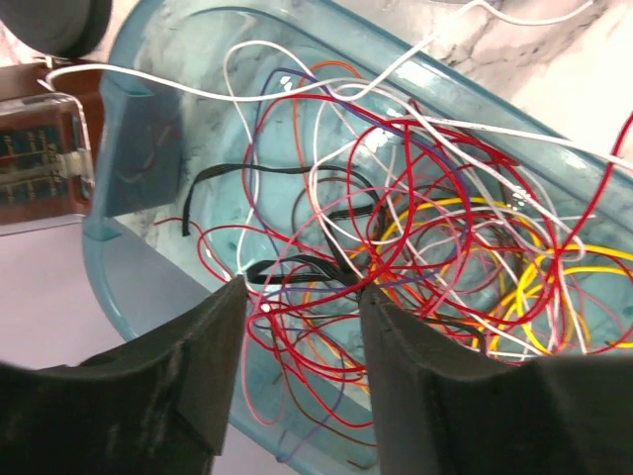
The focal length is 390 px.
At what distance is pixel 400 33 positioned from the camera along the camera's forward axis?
0.207 meters

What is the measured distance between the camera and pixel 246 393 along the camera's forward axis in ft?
0.908

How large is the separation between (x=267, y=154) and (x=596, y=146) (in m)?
0.190

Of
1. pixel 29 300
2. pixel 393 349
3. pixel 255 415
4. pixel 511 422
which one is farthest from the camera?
pixel 29 300

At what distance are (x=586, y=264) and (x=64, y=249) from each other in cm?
39.4

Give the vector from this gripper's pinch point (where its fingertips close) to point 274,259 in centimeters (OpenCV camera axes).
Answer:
(-2.7, -0.6, 14.3)

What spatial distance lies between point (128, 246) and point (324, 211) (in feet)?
0.453

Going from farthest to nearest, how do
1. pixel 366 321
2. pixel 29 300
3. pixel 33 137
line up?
pixel 29 300
pixel 33 137
pixel 366 321

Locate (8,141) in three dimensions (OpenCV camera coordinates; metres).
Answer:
(-0.163, -0.053, 0.201)

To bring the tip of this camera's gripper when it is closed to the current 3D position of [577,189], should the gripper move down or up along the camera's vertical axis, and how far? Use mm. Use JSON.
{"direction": "up", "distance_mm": 37}

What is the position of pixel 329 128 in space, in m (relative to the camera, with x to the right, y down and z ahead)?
(0.007, -0.070, 0.239)

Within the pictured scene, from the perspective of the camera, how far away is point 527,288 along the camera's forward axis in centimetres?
22.4

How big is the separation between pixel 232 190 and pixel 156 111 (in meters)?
0.079

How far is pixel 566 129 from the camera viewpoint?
0.197m

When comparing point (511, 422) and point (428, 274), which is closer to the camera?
point (511, 422)

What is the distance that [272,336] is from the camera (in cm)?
30.8

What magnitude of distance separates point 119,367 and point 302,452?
0.758 feet

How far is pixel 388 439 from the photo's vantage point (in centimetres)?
8.9

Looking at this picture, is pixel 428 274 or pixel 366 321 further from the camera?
pixel 428 274

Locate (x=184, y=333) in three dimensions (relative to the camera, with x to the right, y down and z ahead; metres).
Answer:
(-0.032, 0.022, 0.093)

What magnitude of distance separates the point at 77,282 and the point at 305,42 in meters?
0.266

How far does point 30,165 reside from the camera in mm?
214

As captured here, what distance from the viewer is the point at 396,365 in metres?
0.081

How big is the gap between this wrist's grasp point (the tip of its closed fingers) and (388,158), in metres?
0.116

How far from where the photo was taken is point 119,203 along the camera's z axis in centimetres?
24.6

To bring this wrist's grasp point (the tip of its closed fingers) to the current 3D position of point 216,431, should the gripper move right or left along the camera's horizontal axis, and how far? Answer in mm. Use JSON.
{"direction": "left", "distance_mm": 21}

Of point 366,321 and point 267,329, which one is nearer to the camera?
point 366,321
